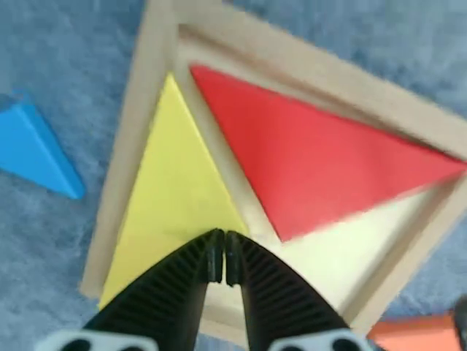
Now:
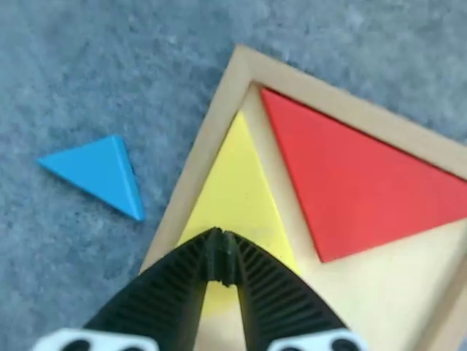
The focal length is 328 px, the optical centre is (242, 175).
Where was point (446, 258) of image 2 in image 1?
[404, 216]
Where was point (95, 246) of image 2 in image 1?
[38, 221]
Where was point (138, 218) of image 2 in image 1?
[75, 196]
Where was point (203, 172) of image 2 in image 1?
[138, 145]
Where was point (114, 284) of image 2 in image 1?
[68, 254]
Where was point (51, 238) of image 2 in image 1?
out of view
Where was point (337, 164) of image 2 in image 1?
[292, 131]
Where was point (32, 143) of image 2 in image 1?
out of view
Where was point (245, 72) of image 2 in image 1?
[172, 17]
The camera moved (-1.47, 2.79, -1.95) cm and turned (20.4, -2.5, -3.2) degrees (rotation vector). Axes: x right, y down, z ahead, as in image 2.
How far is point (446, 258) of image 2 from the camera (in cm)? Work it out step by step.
Same point in image 1: (404, 216)
Lens distortion: small
Without the rotation = (404, 216) rotated by (-20.4, 2.5, 3.2) degrees = (438, 360)
Parallax in y = 360 - 258 = 102 px
Pixels from centre = 360 - 175 = 185 px
Depth = (focal length · move down - pixels from centre · move ahead) / parallax = (328 · 2.79 - 185 · (-1.95)) / 102 = (915.12 - (-360.75)) / 102 = 1275.87 / 102 = 12.5 cm
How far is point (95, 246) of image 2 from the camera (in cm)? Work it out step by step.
Same point in image 1: (38, 221)
Lens distortion: small
Without the rotation = (38, 221) rotated by (-20.4, 2.5, 3.2) degrees = (29, 336)
Parallax in y = 336 - 246 = 90 px
Pixels from centre = 336 - 175 = 161 px
Depth = (focal length · move down - pixels from centre · move ahead) / parallax = (328 · 2.79 - 161 · (-1.95)) / 90 = (915.12 - (-313.95)) / 90 = 1229.07 / 90 = 13.7 cm
